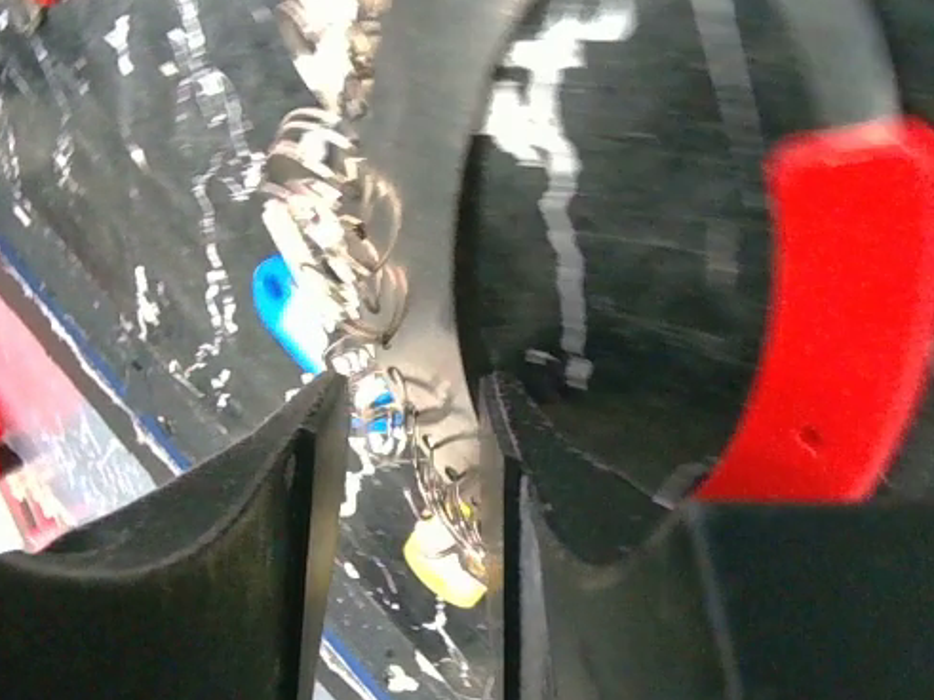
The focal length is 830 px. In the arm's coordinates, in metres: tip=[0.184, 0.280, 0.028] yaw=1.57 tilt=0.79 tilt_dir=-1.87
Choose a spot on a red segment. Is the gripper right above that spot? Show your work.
Red segment: at (862, 181)
Spot straight below the gripper: (458, 351)
Gap right in the picture: about 0.059 m
Gap up in the picture: about 0.063 m
Picture right, in the arm's axes = (cos(yaw), sin(yaw)) = (cos(1.57), sin(1.57)) = (0.001, 1.000)
Picture up, in the arm's axes = (-sin(yaw), cos(yaw)) = (-1.000, 0.001)
Move = gap right * picture right + gap up * picture up = 0.059 * (0.001, 1.000) + 0.063 * (-1.000, 0.001) = (-0.063, 0.059) m
Goal = tip + move = (0.184, 0.280) + (-0.063, 0.059) = (0.121, 0.339) m
Distance to move = sqrt((-0.063)^2 + 0.059^2) = 0.086 m
Lined up (within 0.02 m)? 0.086 >= 0.02, so no
